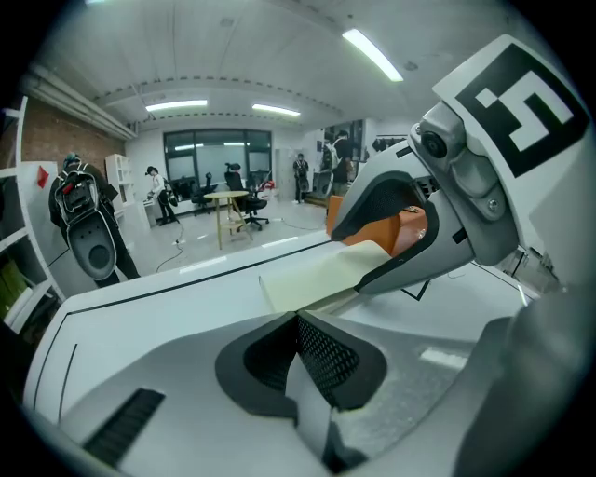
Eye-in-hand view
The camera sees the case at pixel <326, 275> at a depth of 5.4 inches.
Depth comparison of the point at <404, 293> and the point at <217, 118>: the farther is the point at <217, 118>.
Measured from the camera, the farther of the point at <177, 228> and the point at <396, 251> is the point at <177, 228>.
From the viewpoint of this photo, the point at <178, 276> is 6.5 inches away.
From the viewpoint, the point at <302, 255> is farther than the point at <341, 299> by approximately 3.9 inches.
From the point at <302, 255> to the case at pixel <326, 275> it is 3.7 inches.
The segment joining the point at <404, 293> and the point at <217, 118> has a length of 212.2 inches.
